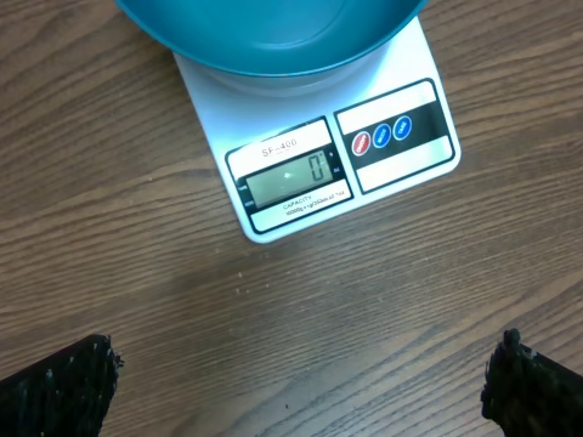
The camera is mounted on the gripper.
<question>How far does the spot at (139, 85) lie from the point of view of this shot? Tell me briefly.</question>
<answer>From the viewpoint of this photo, the spot at (139, 85) is 26.5 centimeters away.</answer>
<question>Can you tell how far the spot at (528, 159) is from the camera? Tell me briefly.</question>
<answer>The camera sees the spot at (528, 159) at a depth of 27.2 centimeters.</answer>
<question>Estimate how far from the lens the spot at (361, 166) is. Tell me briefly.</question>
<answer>From the viewpoint of this photo, the spot at (361, 166) is 25.2 centimeters away.</answer>
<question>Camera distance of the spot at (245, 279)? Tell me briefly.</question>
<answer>Measured from the camera, the spot at (245, 279) is 26.9 centimeters away.</answer>
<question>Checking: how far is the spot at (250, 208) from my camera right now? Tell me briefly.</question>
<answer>The depth of the spot at (250, 208) is 25.1 centimeters.</answer>
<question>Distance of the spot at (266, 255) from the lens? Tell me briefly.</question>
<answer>Along the camera's viewing axis, the spot at (266, 255) is 26.9 centimeters out.</answer>
